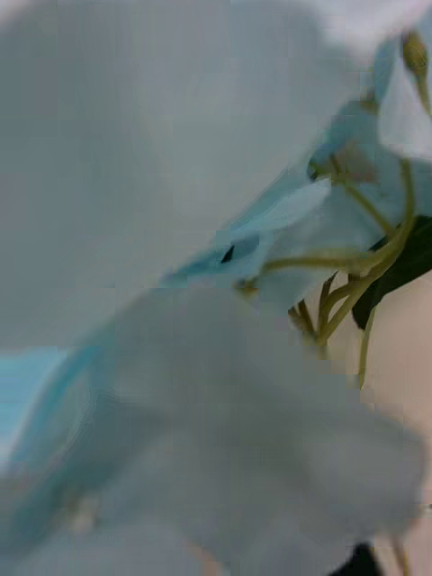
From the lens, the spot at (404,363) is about 13.0cm away.
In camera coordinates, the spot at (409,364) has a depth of 13.1cm.
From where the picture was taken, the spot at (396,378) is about 12.9cm away.
